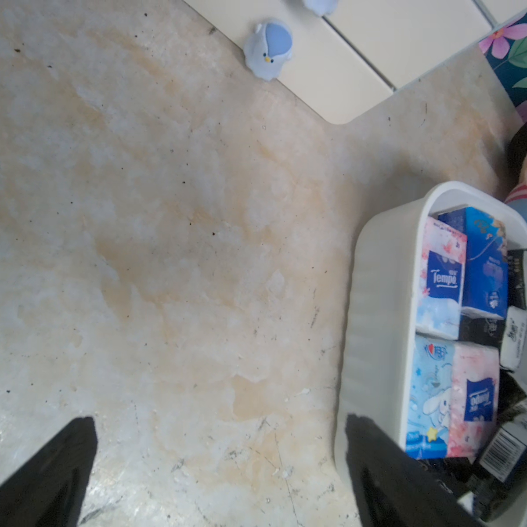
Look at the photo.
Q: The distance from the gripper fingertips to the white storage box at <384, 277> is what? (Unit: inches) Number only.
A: 6.3
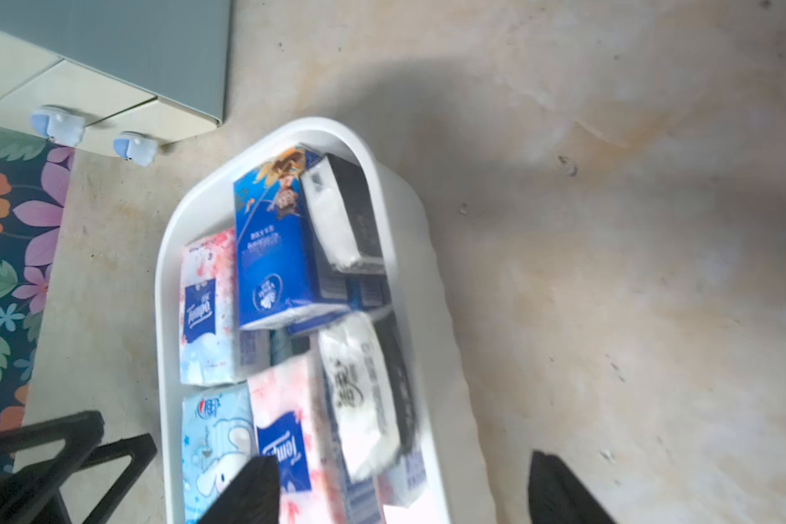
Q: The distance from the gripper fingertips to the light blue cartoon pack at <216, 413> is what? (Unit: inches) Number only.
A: 5.5
